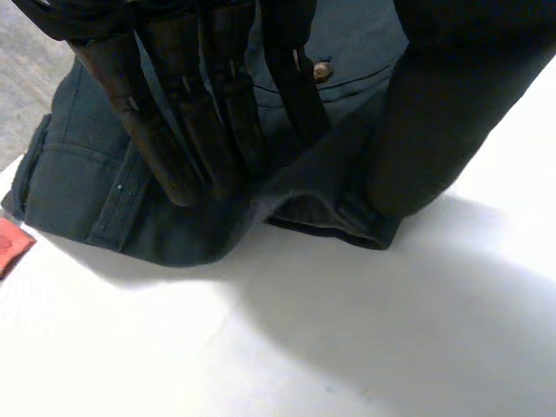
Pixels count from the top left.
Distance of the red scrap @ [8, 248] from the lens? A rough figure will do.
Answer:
The camera is 25cm from the red scrap @ [8, 248].
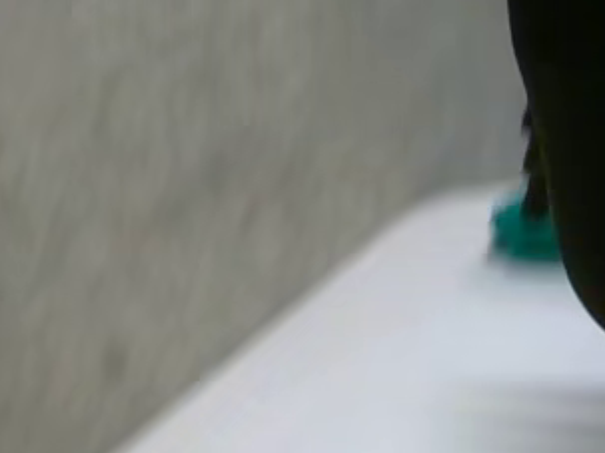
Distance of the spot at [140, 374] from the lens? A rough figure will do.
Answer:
The camera is 70cm from the spot at [140, 374].
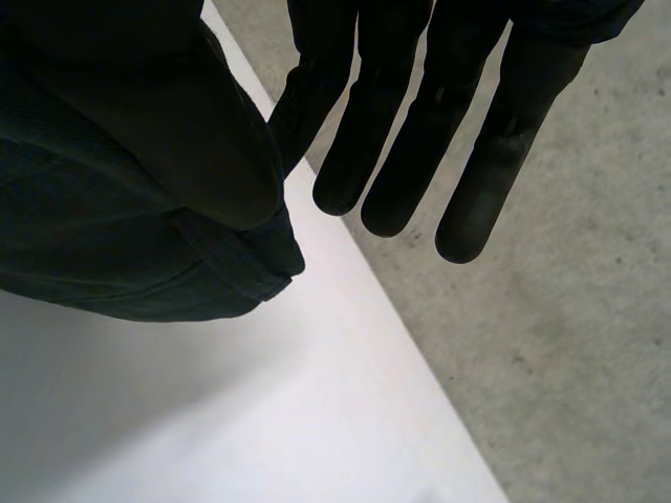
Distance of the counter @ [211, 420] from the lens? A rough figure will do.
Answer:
The camera is 22cm from the counter @ [211, 420].
